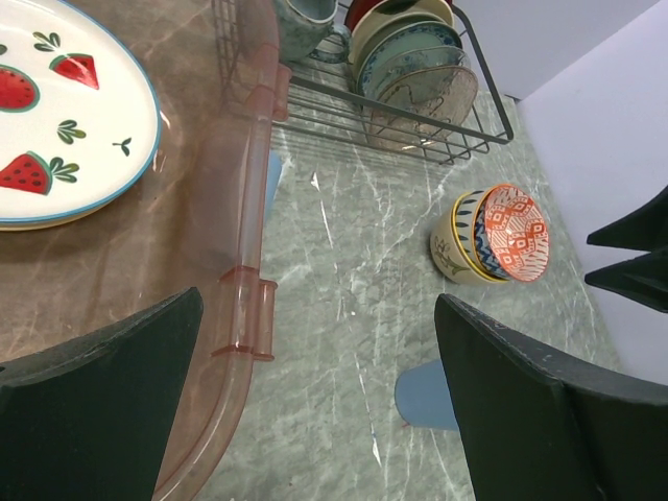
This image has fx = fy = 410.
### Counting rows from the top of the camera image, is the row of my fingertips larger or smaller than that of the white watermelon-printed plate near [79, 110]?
larger

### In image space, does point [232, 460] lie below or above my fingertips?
below

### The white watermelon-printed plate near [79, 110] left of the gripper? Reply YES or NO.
YES

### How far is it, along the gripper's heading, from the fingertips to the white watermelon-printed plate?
20.3 centimeters

